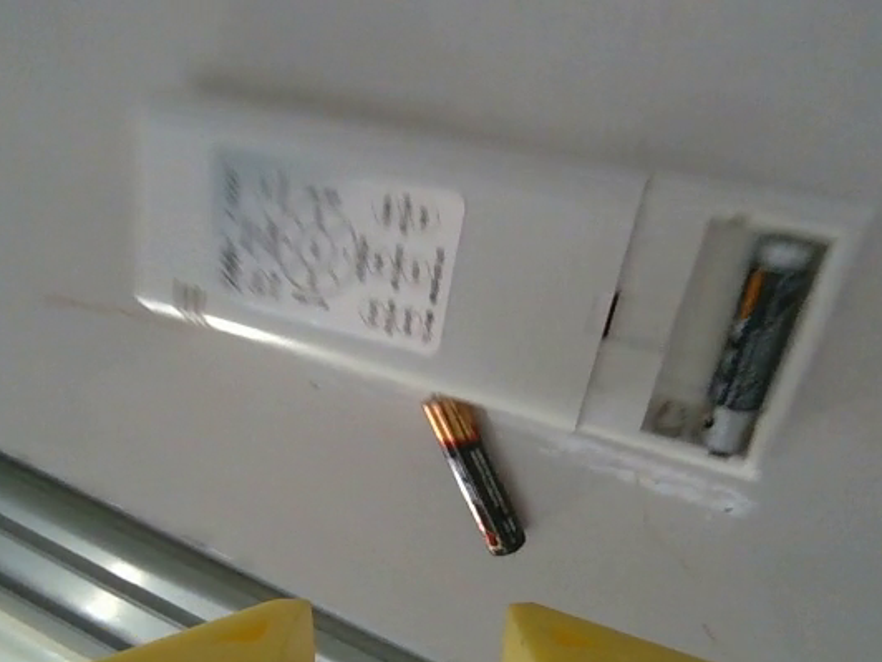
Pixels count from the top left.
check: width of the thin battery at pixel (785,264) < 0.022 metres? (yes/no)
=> Yes.
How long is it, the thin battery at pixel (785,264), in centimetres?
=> About 4.4 centimetres.
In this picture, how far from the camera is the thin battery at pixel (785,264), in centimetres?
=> About 11.7 centimetres.
